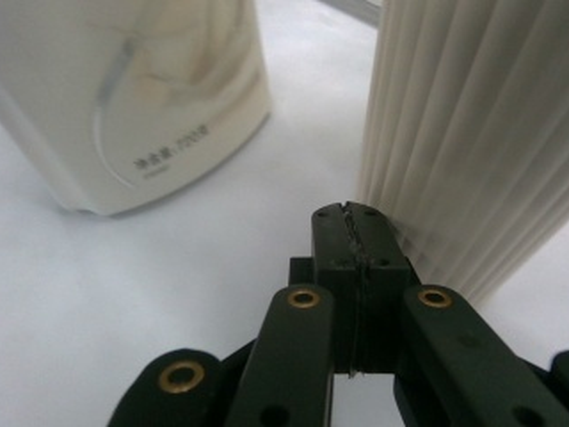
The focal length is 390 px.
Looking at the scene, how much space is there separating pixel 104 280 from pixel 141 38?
83 mm

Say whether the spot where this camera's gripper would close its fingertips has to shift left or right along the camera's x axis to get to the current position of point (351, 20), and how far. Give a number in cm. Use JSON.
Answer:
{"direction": "right", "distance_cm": 2.3}

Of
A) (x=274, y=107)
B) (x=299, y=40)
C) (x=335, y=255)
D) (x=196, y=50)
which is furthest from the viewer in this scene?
(x=299, y=40)

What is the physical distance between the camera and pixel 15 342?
0.435 ft

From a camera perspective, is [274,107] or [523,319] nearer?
[523,319]

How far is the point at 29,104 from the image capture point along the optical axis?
0.356 feet

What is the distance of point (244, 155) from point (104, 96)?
2.59 inches

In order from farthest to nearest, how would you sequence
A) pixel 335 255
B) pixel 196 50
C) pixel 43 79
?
pixel 196 50
pixel 43 79
pixel 335 255

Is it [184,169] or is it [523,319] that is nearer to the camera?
[523,319]

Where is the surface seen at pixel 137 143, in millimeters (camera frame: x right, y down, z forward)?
(-49, -24, 133)

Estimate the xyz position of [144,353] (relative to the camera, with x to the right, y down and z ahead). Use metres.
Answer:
(-0.044, 0.045, 0.127)

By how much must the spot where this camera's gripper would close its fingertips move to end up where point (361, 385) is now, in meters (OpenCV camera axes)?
(0.006, 0.044, -0.001)

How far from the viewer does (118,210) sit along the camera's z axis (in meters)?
0.152

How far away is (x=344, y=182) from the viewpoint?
0.158m

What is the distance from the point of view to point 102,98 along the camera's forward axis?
0.115 m

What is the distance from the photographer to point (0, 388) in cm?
12.5

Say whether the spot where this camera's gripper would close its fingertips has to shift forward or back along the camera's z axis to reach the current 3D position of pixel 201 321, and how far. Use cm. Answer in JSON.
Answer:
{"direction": "forward", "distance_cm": 2.0}

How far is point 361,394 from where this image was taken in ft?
0.372

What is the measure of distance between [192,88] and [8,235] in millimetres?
95

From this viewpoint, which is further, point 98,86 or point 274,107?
point 274,107

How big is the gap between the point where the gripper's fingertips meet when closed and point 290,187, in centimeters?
5.2

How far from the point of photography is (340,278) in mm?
78

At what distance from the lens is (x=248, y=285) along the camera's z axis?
0.449 ft

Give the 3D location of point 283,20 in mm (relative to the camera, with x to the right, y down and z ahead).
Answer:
(0, -113, 226)

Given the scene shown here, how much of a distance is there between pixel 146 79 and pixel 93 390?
9.6 cm

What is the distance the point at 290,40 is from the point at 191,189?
110 millimetres

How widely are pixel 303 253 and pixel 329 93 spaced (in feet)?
0.290
